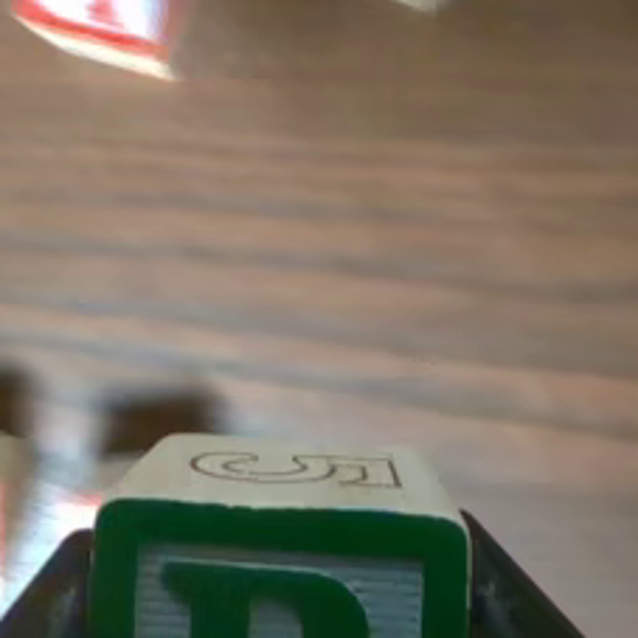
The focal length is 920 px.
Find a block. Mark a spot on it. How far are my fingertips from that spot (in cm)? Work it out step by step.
Where the fingertips would meet: pixel (247, 600), depth ≈ 9.5 cm
Block: pixel (279, 574), depth ≈ 7.3 cm
Ahead = object depth − fingertip depth = 7.3 − 9.5 = -2.2 cm
Right of the fingertips ≈ 0.3 cm
Down from the fingertips ≈ -1.0 cm
Straight-line distance = √(ahead² + right² + down²) = √((-2.2)² + 0.3² + (-1.0)²) = 2.4 cm
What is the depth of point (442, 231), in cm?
22.7
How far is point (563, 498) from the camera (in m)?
0.232
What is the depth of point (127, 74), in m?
0.223
